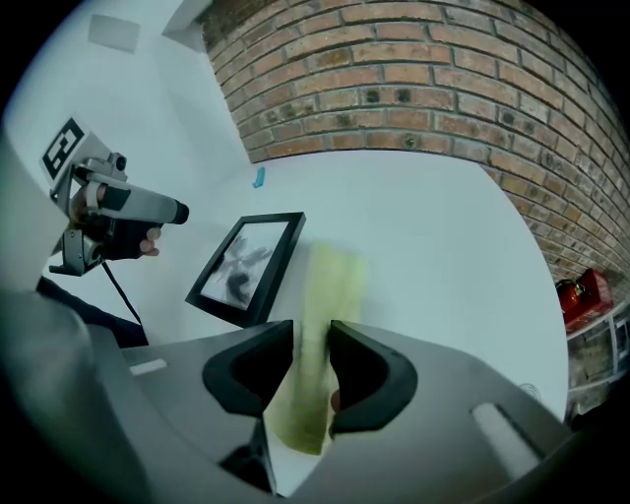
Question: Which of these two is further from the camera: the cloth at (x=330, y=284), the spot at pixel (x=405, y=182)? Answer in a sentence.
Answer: I think the spot at pixel (x=405, y=182).

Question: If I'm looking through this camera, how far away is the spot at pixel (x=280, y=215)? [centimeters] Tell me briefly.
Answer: Roughly 20 cm.

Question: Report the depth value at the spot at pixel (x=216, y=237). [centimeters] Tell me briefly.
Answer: 23 cm from the camera.

